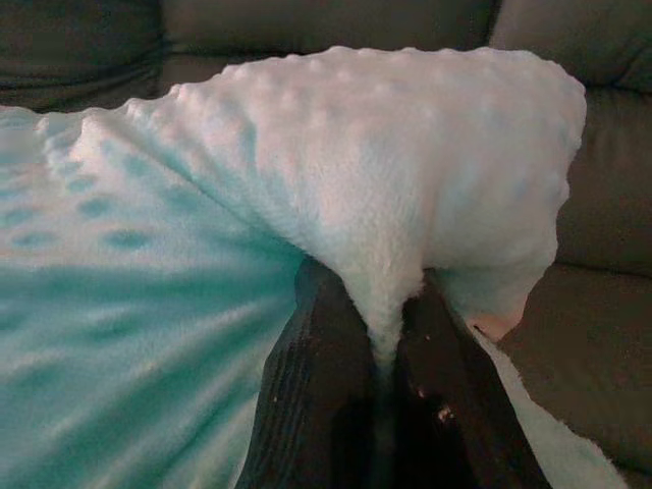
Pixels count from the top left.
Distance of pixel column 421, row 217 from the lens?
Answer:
~3.1 in
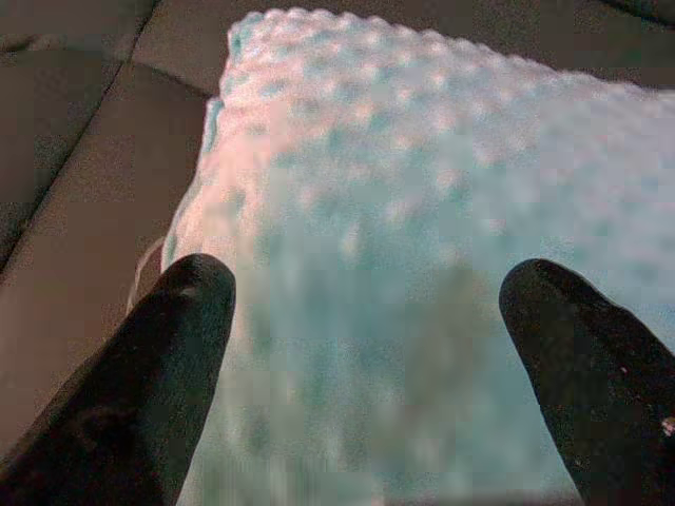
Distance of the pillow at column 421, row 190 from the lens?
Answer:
~5.7 in
